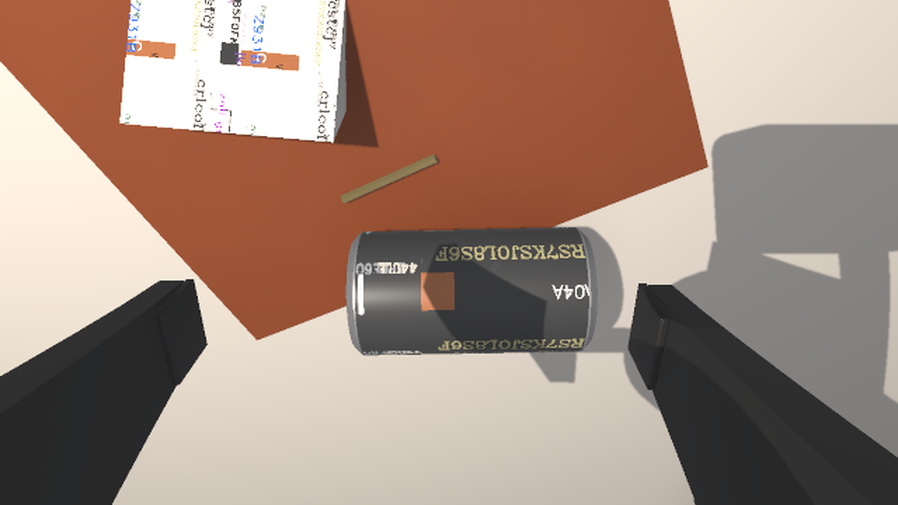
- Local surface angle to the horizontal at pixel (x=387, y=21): 0 degrees
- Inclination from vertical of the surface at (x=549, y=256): 21 degrees
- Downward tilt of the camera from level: 55 degrees
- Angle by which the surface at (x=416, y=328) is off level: 5 degrees
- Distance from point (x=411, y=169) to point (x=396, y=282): 62 millimeters
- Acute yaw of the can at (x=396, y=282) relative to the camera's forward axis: 88 degrees
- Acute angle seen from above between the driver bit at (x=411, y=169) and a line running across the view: 26 degrees
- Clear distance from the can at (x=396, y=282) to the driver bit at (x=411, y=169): 18 millimeters
